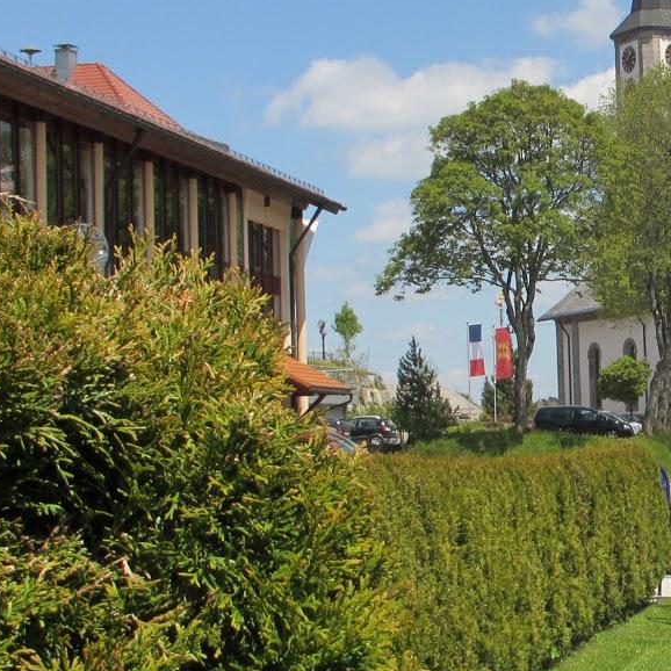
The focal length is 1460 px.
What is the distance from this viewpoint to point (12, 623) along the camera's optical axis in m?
3.35

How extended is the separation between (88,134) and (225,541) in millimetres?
23769

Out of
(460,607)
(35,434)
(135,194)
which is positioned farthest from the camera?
(135,194)

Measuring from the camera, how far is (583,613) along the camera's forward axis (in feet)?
41.8

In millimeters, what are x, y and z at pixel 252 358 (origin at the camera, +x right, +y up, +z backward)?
(-246, -67, -4343)

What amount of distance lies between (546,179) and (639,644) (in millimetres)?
42435

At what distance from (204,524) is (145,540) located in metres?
0.16

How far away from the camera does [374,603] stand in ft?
13.2

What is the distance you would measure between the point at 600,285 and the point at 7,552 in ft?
178

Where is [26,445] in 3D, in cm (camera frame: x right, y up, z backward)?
(-76, -27, -358)

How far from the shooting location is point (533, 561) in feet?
36.8

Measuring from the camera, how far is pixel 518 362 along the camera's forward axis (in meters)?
54.7

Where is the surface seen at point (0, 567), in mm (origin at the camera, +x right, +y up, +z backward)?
(-766, -530, -3352)

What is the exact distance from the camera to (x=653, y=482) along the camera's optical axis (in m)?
16.0

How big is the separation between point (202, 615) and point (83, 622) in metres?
0.33

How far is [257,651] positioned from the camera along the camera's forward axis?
3.81 meters

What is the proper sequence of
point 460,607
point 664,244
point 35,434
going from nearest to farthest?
point 35,434 → point 460,607 → point 664,244

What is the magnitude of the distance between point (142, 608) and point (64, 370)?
646mm

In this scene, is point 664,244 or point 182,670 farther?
point 664,244

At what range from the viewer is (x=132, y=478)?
371cm

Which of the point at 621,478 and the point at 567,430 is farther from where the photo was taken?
the point at 567,430

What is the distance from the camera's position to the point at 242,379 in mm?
4082

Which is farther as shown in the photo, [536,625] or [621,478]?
[621,478]
